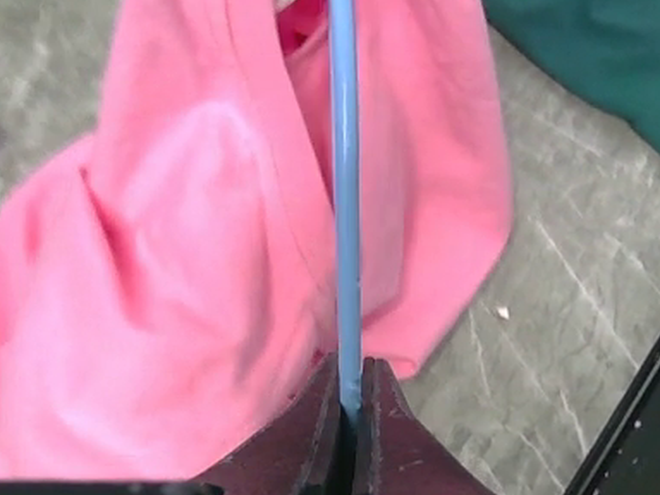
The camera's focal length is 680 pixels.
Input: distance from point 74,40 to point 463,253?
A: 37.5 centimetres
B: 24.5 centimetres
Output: B
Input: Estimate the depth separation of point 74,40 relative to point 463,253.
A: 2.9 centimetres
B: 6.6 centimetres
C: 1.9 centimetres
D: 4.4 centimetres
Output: B
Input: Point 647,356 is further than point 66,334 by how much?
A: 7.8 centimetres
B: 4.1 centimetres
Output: A
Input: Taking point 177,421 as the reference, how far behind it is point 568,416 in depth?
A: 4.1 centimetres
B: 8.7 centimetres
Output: B
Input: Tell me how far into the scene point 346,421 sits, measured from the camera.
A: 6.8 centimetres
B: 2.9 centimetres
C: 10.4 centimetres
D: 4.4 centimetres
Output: C
